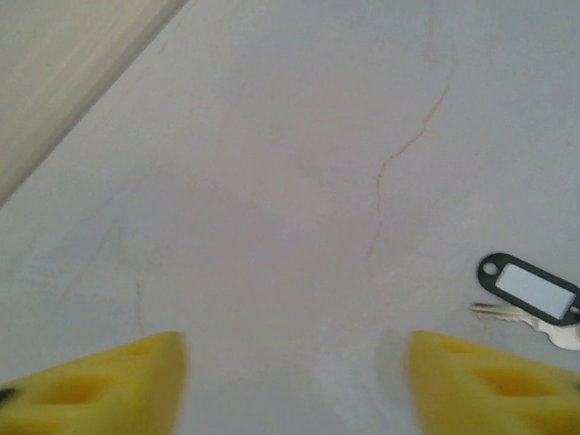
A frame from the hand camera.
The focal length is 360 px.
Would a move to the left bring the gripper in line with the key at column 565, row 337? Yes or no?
No.

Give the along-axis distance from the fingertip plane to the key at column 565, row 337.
5.7 cm.

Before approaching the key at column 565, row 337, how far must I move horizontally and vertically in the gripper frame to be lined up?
12.7 cm right, then 5.1 cm down.

